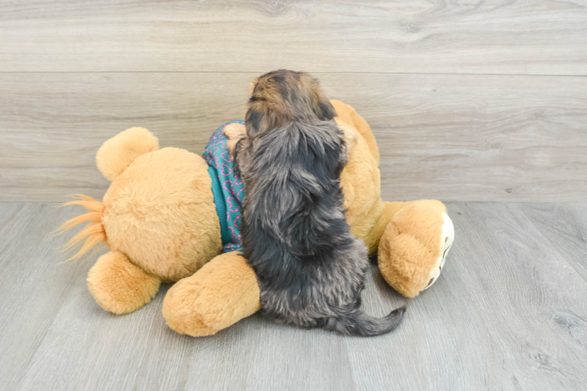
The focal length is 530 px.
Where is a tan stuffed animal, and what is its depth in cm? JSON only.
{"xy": [190, 235], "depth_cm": 57.6}
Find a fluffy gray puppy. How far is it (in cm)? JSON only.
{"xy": [300, 209], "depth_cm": 52.9}
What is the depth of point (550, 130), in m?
0.788
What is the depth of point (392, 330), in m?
0.567
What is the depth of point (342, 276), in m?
0.547
